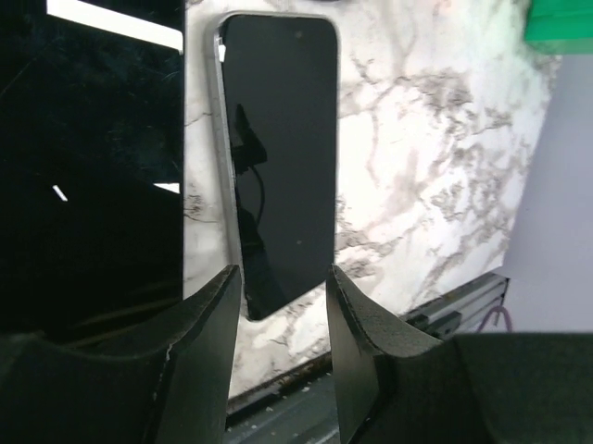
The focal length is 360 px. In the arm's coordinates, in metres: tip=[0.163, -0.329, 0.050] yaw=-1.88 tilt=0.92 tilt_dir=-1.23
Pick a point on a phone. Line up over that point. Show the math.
Phone: pixel (272, 62)
Where the gripper would land: (236, 250)
Offset right in the picture ≈ 0.021 m
Offset up in the picture ≈ 0.081 m
Picture right, in the arm's axes = (cos(yaw), sin(yaw)) = (cos(-1.88), sin(-1.88)) = (-0.304, -0.953)
Picture up, in the arm's axes = (-sin(yaw), cos(yaw)) = (0.953, -0.304)
Move = offset right * picture right + offset up * picture up = 0.021 * (-0.304, -0.953) + 0.081 * (0.953, -0.304) = (0.071, -0.045) m
Goal = tip + move = (0.163, -0.329) + (0.071, -0.045) = (0.234, -0.374) m
Length of the move = sqrt(0.071^2 + (-0.045)^2) = 0.084 m
Lined up already (within 0.02 m)? 0.084 >= 0.02, so no
